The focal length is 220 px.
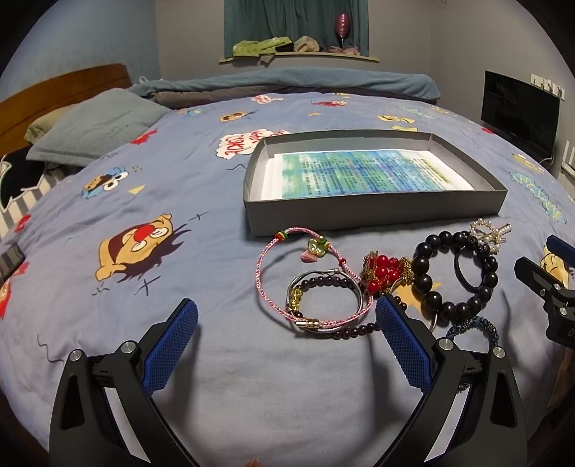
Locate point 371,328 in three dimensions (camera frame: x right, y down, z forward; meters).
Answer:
(0.051, 0.056, 0.122)

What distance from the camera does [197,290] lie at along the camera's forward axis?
14.6 cm

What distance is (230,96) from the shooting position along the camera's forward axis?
0.927 m

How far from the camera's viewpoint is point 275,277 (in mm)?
155

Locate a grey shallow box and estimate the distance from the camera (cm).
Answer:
(374, 210), 17.1 cm

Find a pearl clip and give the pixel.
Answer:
(489, 234)

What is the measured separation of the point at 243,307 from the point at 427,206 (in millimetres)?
173

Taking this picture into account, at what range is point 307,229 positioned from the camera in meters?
0.172

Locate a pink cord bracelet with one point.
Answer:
(264, 284)

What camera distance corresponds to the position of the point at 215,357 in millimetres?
112

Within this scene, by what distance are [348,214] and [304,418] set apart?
14.8 cm

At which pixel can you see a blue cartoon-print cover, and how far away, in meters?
(180, 187), 0.277 meters

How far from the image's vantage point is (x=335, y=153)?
1.035 feet

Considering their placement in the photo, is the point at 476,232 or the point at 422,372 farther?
the point at 476,232

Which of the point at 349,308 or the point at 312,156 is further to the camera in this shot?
the point at 312,156

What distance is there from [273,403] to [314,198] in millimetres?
140

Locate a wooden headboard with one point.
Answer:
(65, 86)

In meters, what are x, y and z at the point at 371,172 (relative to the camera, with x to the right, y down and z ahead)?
(0.109, -0.084, 0.266)

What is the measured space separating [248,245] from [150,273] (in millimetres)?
88

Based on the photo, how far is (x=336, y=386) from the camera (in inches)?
3.90

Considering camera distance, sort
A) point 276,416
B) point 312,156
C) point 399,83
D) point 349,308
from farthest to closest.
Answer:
point 399,83 > point 312,156 > point 349,308 > point 276,416

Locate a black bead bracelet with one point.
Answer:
[424, 284]

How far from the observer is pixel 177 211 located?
23.4cm
